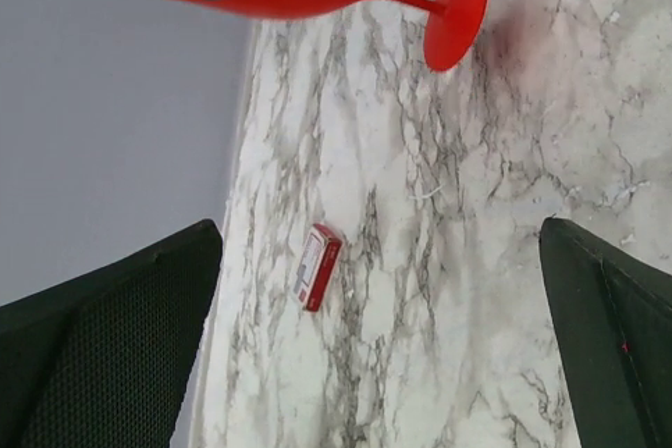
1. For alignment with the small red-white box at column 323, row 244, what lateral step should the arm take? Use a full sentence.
The side-to-side move that centers the gripper on the small red-white box at column 323, row 244 is 6.4 cm to the left.
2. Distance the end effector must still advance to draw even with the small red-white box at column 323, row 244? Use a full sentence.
The approach-axis offset between the TCP and the small red-white box at column 323, row 244 is 16.9 cm.
